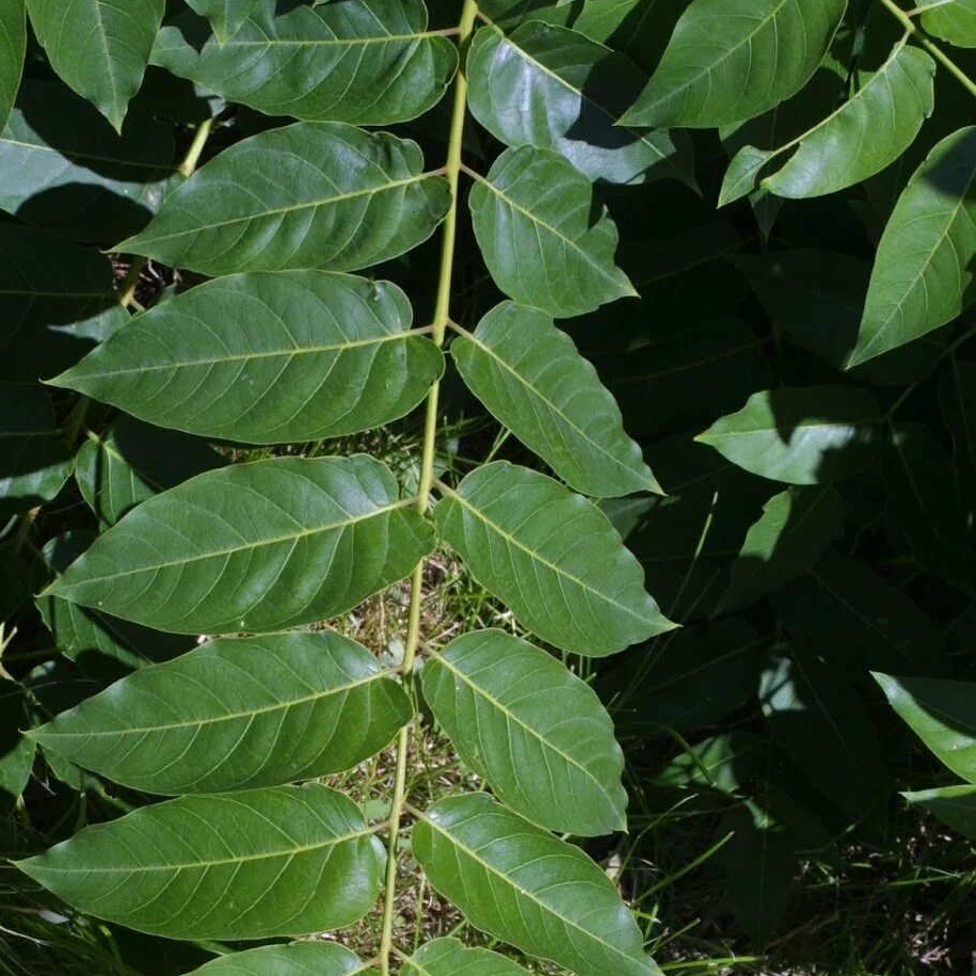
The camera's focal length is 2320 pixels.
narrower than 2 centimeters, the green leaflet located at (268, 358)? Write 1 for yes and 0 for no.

0

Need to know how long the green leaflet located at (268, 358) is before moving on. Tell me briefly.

12 centimeters, roughly.

